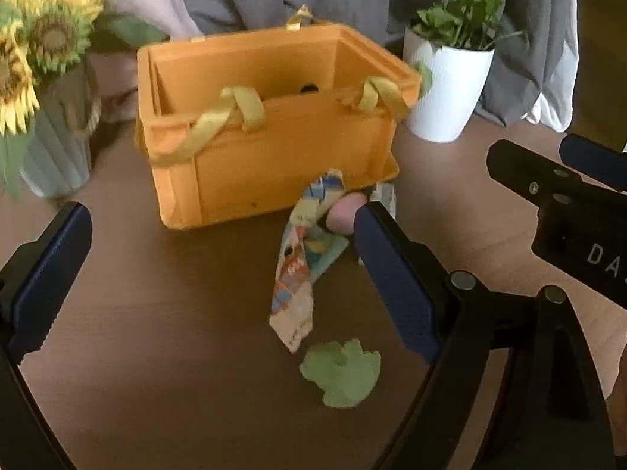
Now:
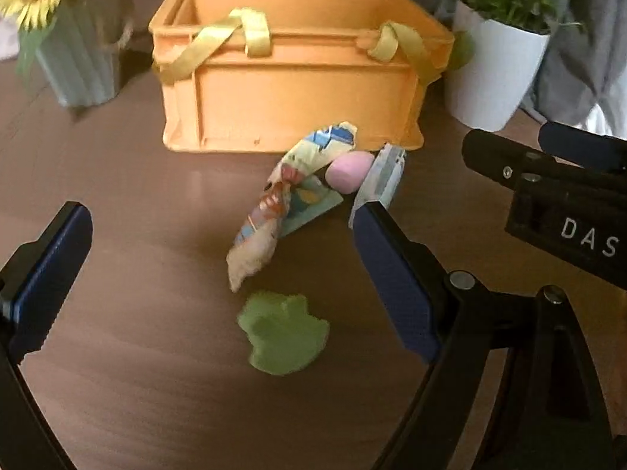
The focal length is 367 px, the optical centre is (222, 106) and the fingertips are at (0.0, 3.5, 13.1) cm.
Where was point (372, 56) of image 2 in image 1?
[356, 110]
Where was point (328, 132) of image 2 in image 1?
[320, 183]
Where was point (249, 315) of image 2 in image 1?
[312, 366]
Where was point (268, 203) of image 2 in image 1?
[295, 267]
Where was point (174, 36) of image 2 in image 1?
[170, 126]
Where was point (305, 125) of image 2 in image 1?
[296, 179]
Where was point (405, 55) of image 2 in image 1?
[383, 103]
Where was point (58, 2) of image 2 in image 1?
[36, 104]
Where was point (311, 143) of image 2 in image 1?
[311, 199]
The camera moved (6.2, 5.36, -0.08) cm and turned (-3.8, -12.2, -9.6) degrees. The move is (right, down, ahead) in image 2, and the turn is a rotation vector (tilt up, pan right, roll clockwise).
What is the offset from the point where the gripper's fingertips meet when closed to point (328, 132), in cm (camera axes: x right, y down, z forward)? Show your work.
In image 1: (320, 183)
Lens distortion: small
With the camera's turn undone = (320, 183) rotated by (3.8, 12.2, 9.6) degrees = (394, 186)
Disparity in x = 394 - 328 = 66 px
Pixels from centre = 394 - 222 = 172 px
Depth = (focal length * move right - pixels from centre * move ahead) / disparity = (367 * 6.2 - 172 * (-0.08)) / 66 = (2275.4 - (-13.76)) / 66 = 2289.16 / 66 = 34.7 cm
Right of the camera: about 10.3 cm
Down from the camera: about 2.5 cm
From the fingertips = (right, down, depth) - fingertips = (10.3, 2.5, 34.7) - (0.0, 3.5, 13.1) = (10.3, -1.0, 21.6) cm
Is that point where the fingertips would close? no
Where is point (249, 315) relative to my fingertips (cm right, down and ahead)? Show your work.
In image 1: (312, 366)
Lens distortion: too large to triangulate
Depth by eye: about 20.4 cm
Right of the camera: about 1.7 cm
Down from the camera: about 13.1 cm
From the fingertips = (right, down, depth) - fingertips = (1.7, 13.1, 20.4) - (0.0, 3.5, 13.1) = (1.7, 9.6, 7.3) cm
Is that point where the fingertips would close? no
